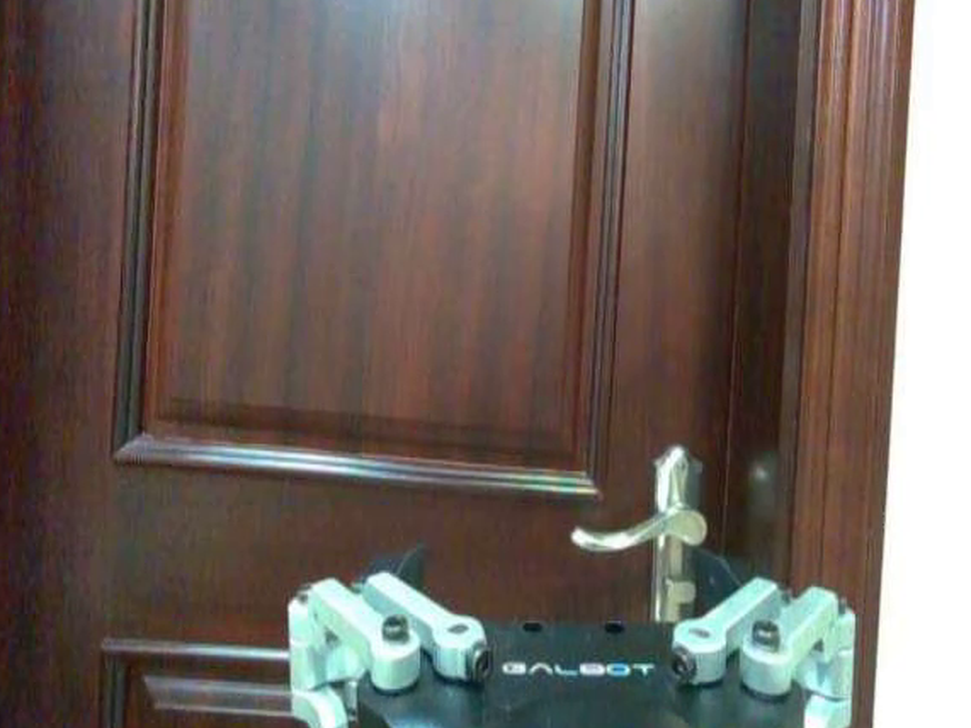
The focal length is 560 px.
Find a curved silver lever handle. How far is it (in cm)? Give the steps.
Position in the image: (682, 523)
Edges: (571, 536), (705, 523)
Apparent size = √((705 - 571)² + (536 - 523)²) = 135 px
Actual size ≈ 12.4 cm
Distance = focal length × actual size / apparent size = 560 × 12.4 / 135 = 51.4 cm
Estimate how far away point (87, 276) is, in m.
0.495
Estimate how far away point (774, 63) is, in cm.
47.5
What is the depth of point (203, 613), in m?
0.494
